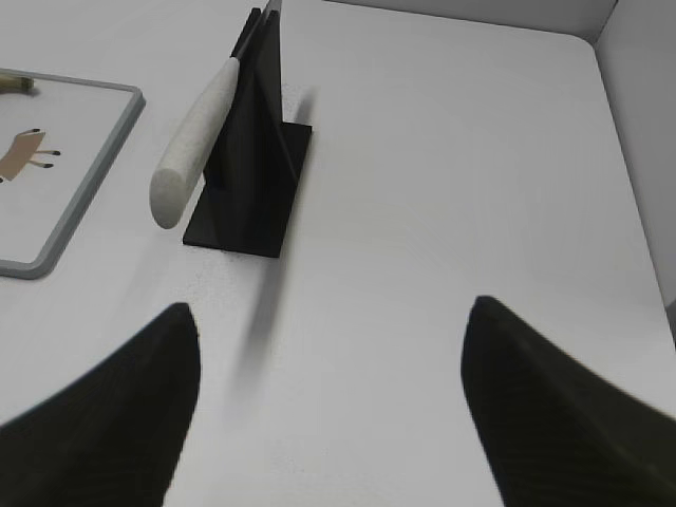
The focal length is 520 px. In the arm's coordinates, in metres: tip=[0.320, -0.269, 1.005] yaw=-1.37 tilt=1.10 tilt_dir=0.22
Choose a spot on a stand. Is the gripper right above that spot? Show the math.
Stand: at (248, 148)
Going straight down, the gripper lands: below the image
Offset right in the image: about -0.065 m
Offset up in the image: about 0.234 m
Image right, in the arm's axes = (cos(yaw), sin(yaw)) = (cos(-1.37), sin(-1.37)) = (0.199, -0.980)
Image up, in the arm's axes = (-sin(yaw), cos(yaw)) = (0.980, 0.199)
Move = offset right * image right + offset up * image up = -0.065 * (0.199, -0.980) + 0.234 * (0.980, 0.199) = (0.216, 0.110) m
Goal = tip + move = (0.320, -0.269) + (0.216, 0.110) = (0.536, -0.159) m
Length of the move = sqrt(0.216^2 + 0.110^2) = 0.242 m
Lined up (within 0.02 m)? 0.242 >= 0.02, so no
